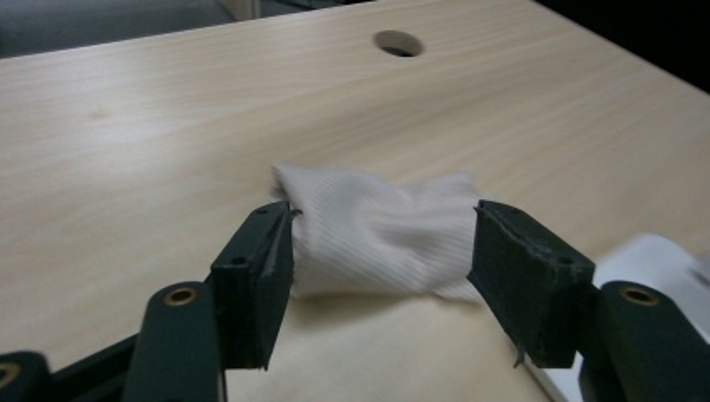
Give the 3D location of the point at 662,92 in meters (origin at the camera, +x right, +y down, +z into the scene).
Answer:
(0.305, -0.108, 0.358)

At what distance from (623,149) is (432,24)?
0.219 meters

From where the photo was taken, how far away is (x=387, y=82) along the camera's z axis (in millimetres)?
299

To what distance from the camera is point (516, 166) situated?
0.836 ft

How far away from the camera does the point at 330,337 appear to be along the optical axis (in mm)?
162

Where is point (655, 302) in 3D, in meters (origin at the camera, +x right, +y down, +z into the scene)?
(0.052, 0.018, 0.063)

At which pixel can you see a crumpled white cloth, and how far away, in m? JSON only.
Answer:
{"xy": [377, 233], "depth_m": 0.194}

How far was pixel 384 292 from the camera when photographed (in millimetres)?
177

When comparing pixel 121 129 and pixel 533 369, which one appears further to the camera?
pixel 121 129

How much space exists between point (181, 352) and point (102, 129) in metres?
0.221

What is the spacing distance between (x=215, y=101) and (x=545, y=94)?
279 millimetres

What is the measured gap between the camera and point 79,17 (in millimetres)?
1478

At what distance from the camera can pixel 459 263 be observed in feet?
0.631

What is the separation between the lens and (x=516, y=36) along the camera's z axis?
0.394 m

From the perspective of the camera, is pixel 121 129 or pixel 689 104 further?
pixel 689 104

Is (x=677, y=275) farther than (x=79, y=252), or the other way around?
(x=677, y=275)

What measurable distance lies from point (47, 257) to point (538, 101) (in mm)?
355

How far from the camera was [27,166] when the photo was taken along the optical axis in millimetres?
196
